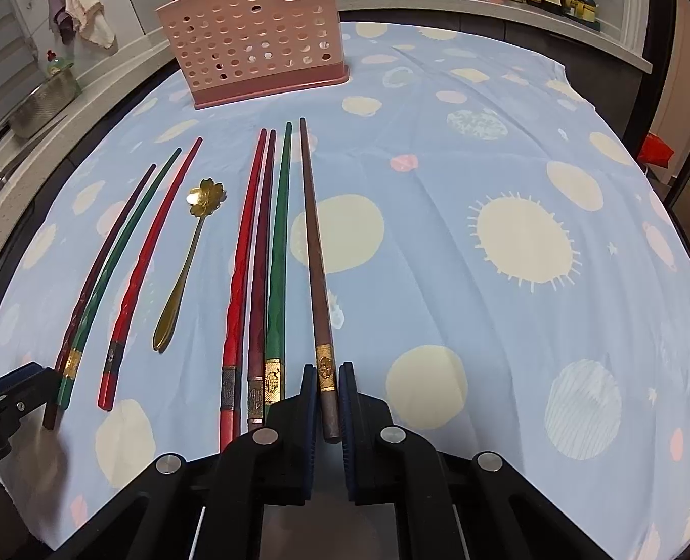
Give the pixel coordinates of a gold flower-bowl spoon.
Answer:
(168, 321)

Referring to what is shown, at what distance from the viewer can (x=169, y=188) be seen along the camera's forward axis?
21.5 cm

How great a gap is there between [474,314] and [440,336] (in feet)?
0.066

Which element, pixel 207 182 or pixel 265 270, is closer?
pixel 265 270

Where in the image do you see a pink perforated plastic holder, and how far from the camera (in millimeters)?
(252, 49), 246 millimeters

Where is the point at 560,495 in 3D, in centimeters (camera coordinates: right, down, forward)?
(9.1, 8.6, 8.2)

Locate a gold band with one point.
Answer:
(326, 368)

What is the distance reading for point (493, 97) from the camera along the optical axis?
24.8 centimetres

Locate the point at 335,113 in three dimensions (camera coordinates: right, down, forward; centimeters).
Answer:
(-0.7, -14.2, 24.1)

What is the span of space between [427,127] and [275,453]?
23.5 centimetres

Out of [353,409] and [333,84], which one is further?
[333,84]

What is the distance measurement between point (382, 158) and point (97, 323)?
216 millimetres

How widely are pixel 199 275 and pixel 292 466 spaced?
12.9 centimetres

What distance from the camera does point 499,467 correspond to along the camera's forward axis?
2.27 inches

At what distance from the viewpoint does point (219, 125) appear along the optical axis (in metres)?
0.262

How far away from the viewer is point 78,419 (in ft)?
0.387

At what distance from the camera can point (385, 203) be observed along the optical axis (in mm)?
175

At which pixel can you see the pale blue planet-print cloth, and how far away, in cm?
[503,313], 13.1 cm

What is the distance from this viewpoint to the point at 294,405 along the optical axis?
0.089 m

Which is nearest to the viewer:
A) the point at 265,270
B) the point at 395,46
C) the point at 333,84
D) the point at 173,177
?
the point at 265,270

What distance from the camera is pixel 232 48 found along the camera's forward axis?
243 mm
